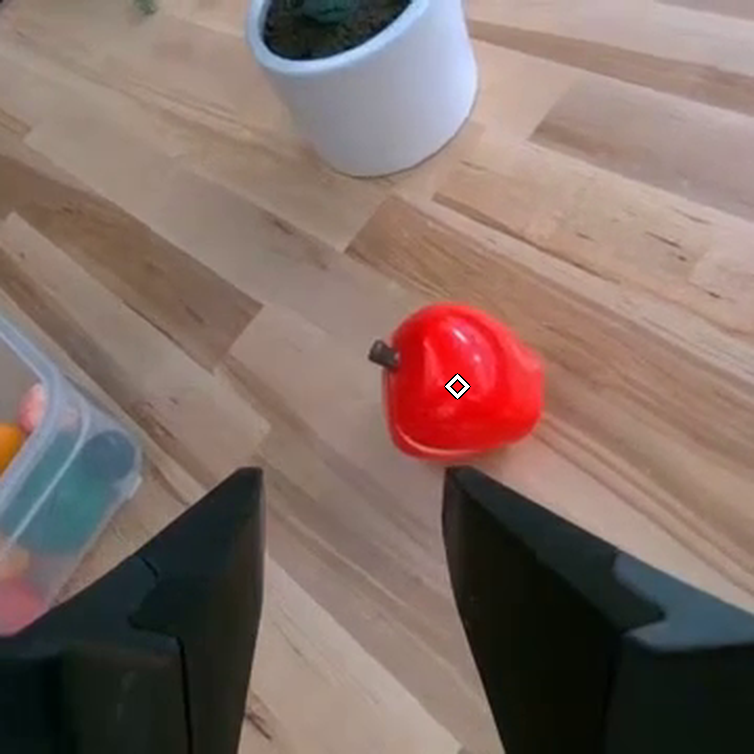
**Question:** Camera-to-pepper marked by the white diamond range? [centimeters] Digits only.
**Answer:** 23.5

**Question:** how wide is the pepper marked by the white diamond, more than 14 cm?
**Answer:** no

